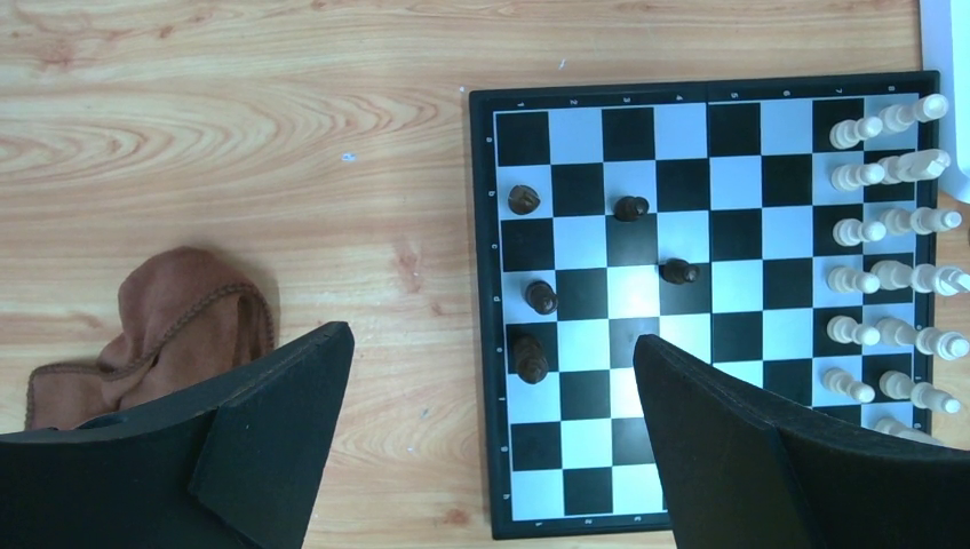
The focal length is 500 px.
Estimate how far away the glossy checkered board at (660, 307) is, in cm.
31.0
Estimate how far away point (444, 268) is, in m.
0.32
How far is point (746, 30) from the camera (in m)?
0.30
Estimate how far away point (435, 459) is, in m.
0.33
